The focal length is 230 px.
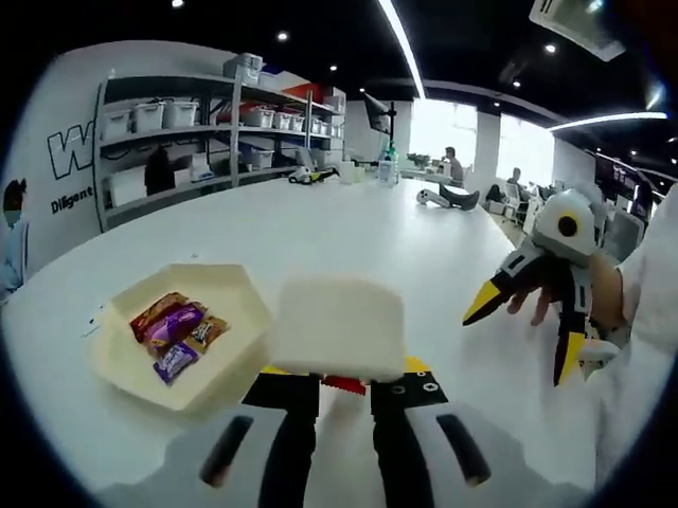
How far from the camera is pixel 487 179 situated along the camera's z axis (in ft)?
14.001

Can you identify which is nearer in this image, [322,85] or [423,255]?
[423,255]

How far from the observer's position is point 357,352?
0.074 m

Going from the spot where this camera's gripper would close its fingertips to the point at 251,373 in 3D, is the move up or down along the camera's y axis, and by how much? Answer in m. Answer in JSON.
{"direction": "down", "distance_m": 0.049}

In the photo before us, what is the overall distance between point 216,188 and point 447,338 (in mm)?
2739

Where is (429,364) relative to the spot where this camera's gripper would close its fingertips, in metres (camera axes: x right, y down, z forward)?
(0.080, 0.049, 0.048)

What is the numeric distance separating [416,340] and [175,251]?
1.419ft

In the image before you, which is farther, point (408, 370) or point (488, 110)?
point (488, 110)

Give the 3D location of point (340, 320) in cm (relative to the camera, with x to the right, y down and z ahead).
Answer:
(-0.1, 2.4, 7.9)

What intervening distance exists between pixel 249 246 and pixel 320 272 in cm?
16.2

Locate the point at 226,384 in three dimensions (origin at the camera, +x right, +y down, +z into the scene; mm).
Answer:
(-93, 105, 137)

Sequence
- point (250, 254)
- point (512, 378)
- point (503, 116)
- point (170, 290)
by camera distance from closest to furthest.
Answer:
point (512, 378), point (170, 290), point (250, 254), point (503, 116)

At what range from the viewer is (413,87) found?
12.809ft

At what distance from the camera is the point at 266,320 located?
0.181 meters

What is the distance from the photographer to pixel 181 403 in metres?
0.100

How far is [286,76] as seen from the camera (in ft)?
9.381

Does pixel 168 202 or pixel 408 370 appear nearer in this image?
pixel 408 370

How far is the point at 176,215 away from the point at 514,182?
5154mm

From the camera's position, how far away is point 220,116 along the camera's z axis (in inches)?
72.87

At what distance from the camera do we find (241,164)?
2334mm

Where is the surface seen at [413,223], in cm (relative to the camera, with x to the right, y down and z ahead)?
(18.0, -7.6, 55.1)

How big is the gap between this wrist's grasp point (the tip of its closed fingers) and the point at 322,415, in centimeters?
6.7

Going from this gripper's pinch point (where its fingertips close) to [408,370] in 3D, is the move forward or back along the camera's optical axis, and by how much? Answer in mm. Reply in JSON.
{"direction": "back", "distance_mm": 38}

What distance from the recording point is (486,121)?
12.419ft

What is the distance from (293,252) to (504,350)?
33.7 centimetres

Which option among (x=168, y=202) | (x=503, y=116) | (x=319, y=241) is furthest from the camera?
(x=503, y=116)

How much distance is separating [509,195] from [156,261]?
5237 millimetres
